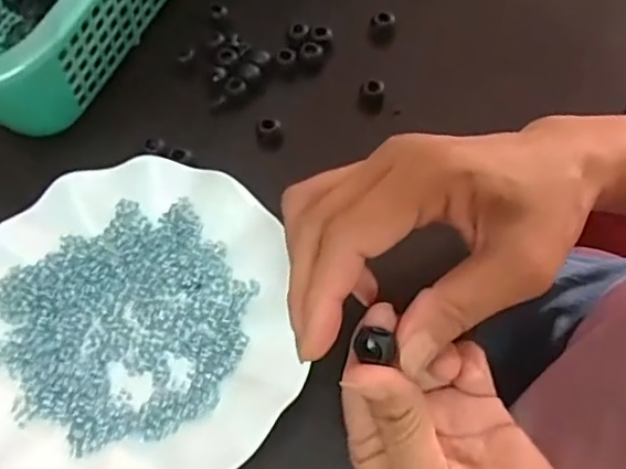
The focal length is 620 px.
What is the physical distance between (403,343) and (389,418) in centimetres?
2.8

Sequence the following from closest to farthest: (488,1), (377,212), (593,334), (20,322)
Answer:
(377,212)
(20,322)
(593,334)
(488,1)

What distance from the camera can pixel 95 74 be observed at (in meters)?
0.385

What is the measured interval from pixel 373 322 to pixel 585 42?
339 millimetres

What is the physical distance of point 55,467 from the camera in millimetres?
305

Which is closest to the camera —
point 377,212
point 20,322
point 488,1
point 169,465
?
point 377,212

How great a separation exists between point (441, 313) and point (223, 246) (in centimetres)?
15.7

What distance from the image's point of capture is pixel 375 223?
22.3 cm

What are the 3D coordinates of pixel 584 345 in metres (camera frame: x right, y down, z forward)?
(0.174, 0.071, 0.401)

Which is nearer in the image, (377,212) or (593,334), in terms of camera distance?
(377,212)

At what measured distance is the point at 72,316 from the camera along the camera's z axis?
0.341 m

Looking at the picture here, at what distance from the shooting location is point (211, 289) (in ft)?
1.135

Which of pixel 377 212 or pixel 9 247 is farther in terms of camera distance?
pixel 9 247

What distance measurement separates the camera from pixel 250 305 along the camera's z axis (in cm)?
33.9

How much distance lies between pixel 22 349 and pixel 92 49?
0.578 ft

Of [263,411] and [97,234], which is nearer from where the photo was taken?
[263,411]

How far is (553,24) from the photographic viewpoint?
464mm

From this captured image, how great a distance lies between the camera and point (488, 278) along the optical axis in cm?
23.1

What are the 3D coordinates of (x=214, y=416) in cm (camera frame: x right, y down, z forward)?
(-5.0, 9.2, 31.4)

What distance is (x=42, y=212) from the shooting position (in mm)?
355

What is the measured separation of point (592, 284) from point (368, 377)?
0.341 m

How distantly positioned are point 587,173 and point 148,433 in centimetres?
23.9

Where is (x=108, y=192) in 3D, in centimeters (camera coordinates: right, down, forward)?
(-11.9, -2.4, 36.1)
